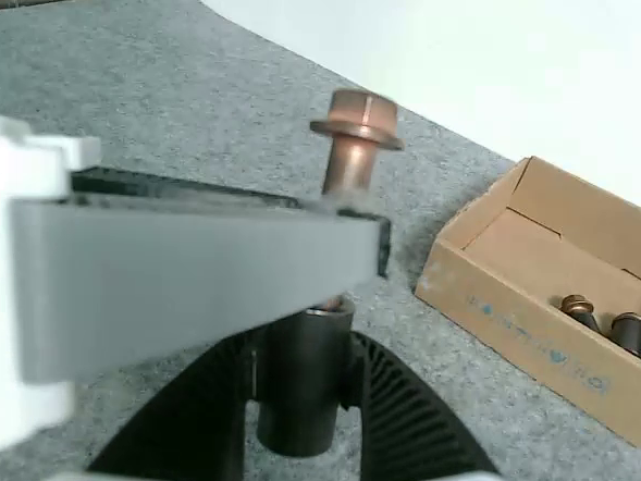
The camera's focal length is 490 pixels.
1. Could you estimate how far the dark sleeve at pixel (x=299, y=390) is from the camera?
Around 0.113 m.
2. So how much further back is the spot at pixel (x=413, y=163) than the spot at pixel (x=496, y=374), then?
Around 0.162 m.
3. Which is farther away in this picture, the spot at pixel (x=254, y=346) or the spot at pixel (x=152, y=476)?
The spot at pixel (x=254, y=346).
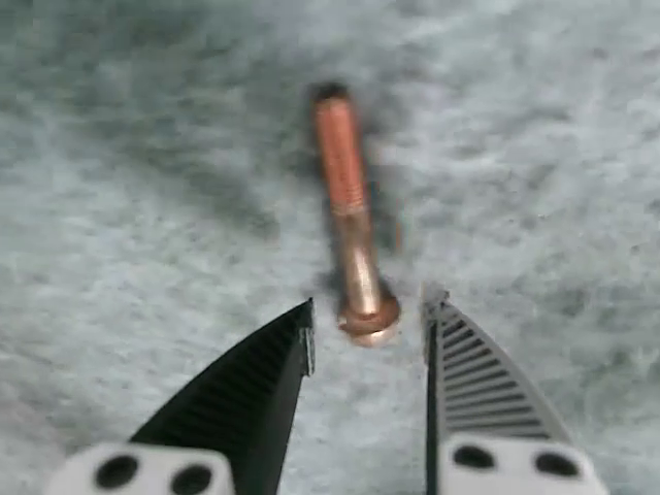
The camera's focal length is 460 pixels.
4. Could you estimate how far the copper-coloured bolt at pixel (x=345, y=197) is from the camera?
Around 0.123 m.
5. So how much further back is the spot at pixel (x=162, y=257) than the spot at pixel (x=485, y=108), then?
Around 0.037 m.
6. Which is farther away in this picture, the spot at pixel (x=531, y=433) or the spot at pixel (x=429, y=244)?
The spot at pixel (x=429, y=244).
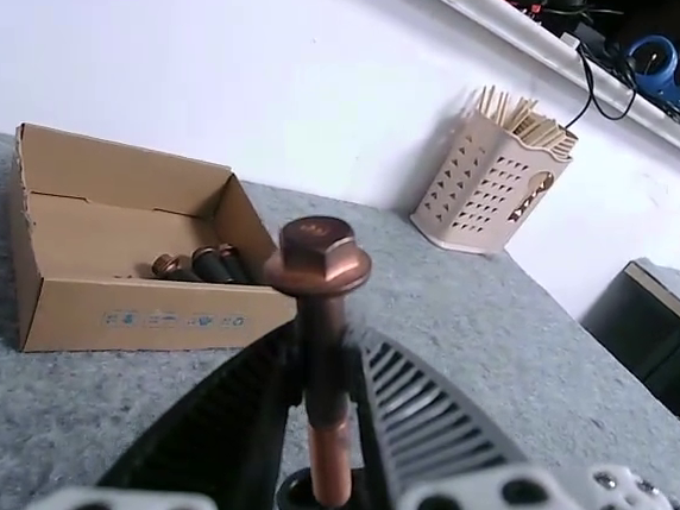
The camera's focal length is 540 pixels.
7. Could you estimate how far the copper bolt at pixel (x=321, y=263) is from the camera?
Around 0.111 m.
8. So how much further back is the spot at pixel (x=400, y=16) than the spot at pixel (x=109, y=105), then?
Around 0.082 m.
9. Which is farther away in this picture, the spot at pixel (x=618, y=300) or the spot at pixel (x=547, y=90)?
The spot at pixel (x=618, y=300).
